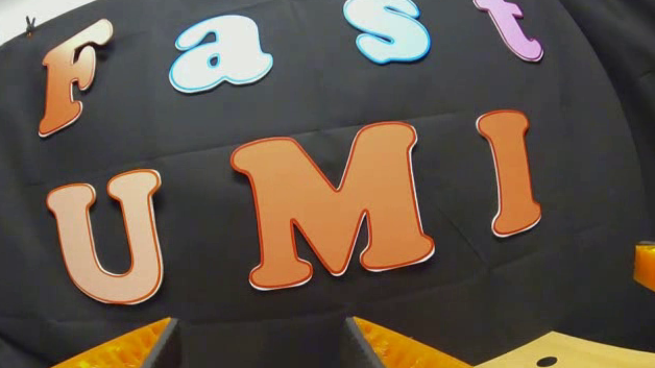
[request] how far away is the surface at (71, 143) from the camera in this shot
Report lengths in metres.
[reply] 0.606 meters
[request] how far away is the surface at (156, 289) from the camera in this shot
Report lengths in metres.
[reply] 0.584 meters
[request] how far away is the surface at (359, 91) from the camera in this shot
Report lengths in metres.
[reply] 0.674 meters
